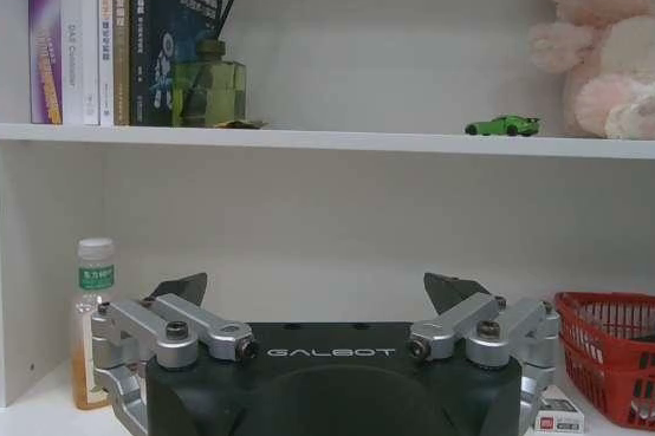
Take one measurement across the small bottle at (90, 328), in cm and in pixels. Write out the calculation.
True span ≈ 20.7 cm
Opposite edges: (86, 409), (96, 238)
Span in pixels = sqrt((96 - 86)^2 + (409 - 238)^2) = 171 px
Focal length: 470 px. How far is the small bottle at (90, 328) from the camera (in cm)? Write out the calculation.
Distance from the camera = focal length * true span / span in pixels = 470 * 20.7 / 171 = 56.9 cm
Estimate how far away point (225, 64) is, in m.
0.602
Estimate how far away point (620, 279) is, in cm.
69.7
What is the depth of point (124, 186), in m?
0.770
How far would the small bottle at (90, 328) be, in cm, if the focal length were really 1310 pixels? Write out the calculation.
Distance from the camera = focal length * true span / span in pixels = 1310 * 20.7 / 171 = 158.6 cm
